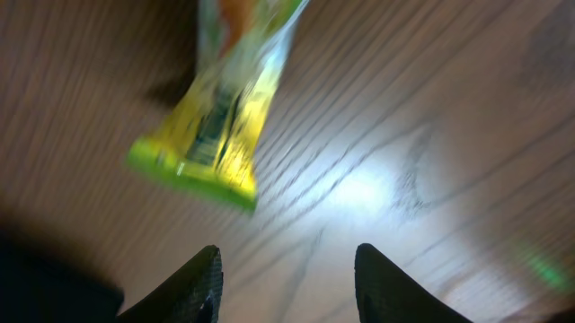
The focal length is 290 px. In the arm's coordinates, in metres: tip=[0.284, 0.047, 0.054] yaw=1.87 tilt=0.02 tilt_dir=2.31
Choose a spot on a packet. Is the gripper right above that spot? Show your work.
Packet: pixel (196, 152)
Going straight down, the gripper lands at: (282, 174)
Offset right in the picture ~ -0.033 m
Offset up in the picture ~ 0.028 m
Picture right, in the arm's axes = (cos(yaw), sin(yaw)) = (cos(1.87), sin(1.87)) = (-0.295, 0.956)
Picture up, in the arm's axes = (-sin(yaw), cos(yaw)) = (-0.956, -0.295)
Move = offset right * picture right + offset up * picture up = -0.033 * (-0.295, 0.956) + 0.028 * (-0.956, -0.295) = (-0.017, -0.040) m
Target = tip + move = (0.284, 0.047) + (-0.017, -0.040) = (0.267, 0.007) m
Distance to move = sqrt((-0.017)**2 + (-0.040)**2) = 0.043 m
Lined up (within 0.02 m)? 0.043 >= 0.02, so no
